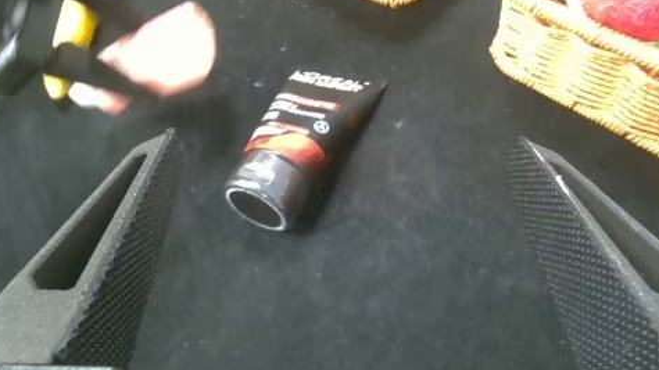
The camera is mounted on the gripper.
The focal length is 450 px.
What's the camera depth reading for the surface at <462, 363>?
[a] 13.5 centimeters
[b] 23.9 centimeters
[b]

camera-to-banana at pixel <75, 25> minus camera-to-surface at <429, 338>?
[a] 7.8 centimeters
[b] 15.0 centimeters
[b]

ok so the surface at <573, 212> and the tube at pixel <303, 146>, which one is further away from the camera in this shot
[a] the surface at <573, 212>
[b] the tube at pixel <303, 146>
[b]

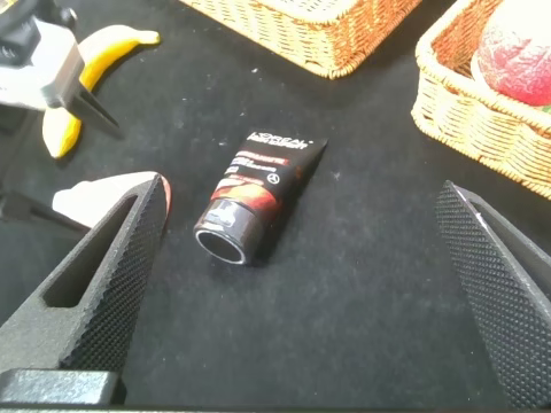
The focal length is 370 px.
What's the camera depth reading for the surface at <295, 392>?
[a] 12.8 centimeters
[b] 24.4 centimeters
[b]

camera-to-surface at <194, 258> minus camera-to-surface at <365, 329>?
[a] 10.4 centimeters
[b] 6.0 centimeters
[b]

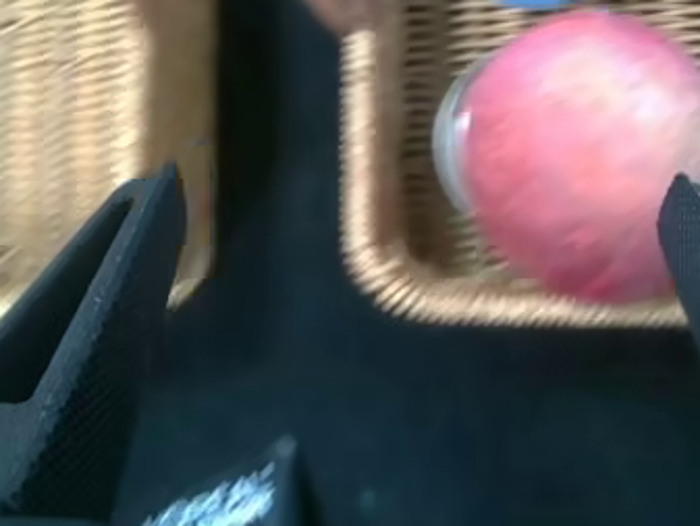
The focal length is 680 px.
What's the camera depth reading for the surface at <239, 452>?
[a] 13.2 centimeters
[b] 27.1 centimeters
[b]

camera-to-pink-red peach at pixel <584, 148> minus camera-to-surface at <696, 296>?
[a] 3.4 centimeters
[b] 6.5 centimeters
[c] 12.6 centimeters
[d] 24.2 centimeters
[a]

